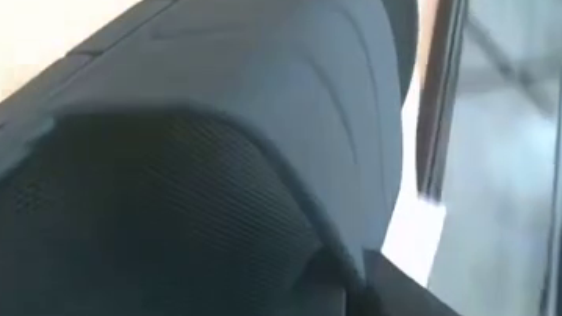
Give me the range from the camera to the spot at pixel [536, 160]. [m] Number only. 2.53
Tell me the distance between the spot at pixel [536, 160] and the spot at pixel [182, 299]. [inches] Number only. 109
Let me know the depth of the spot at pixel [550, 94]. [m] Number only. 2.71
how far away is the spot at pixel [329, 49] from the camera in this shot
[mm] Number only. 124
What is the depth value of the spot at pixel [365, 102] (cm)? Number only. 14
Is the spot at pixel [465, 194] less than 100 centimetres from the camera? No
